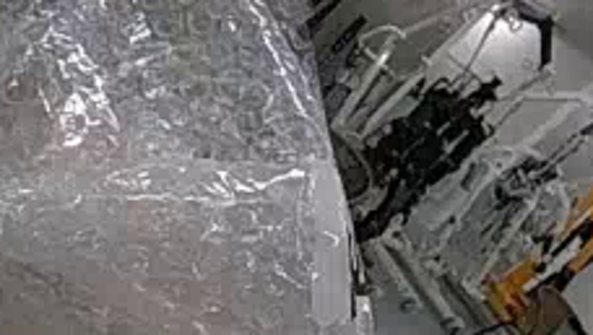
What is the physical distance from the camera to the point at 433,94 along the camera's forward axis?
10.351ft

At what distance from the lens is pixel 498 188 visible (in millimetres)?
4472

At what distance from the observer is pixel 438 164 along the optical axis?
3.331 meters

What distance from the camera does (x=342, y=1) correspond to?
5.385 meters

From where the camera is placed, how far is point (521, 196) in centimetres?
422.5

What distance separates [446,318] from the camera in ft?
13.959

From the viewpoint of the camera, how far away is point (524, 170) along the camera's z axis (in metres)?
4.272

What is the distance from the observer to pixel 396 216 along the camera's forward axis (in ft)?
11.224

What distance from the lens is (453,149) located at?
330.4 centimetres
